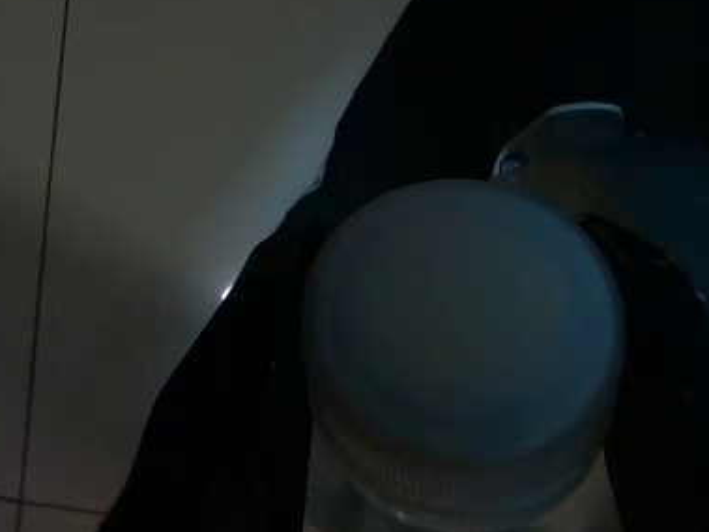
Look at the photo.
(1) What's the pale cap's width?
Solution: ~0.034 meters
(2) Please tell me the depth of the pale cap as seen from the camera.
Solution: ~0.078 meters
